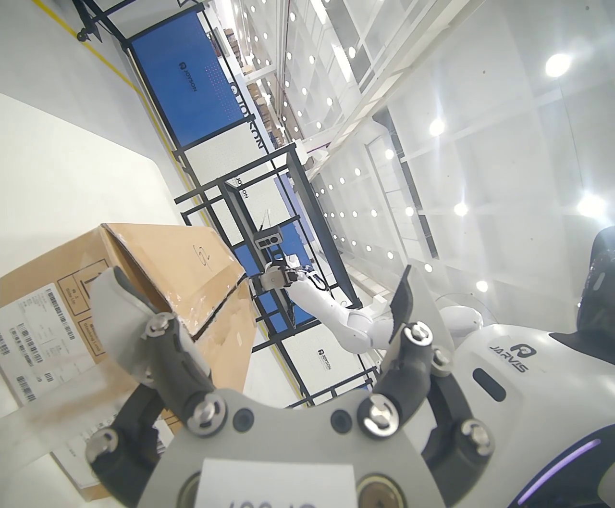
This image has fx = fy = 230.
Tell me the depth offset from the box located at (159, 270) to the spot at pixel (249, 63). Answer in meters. I'd say 4.86 m.
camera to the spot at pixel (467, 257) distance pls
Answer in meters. That's 4.27 m.
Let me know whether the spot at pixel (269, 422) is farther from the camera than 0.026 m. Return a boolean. True
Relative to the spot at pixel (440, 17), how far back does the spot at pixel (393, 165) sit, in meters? It's 2.14 m deeper.
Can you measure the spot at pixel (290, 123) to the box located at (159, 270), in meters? That's roughly 6.49 m.
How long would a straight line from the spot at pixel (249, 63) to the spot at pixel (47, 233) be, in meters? Roughly 6.55 m.
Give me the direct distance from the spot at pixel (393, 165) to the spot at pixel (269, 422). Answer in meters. Around 5.60 m.
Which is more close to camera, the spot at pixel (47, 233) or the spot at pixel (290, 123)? The nearer one is the spot at pixel (47, 233).
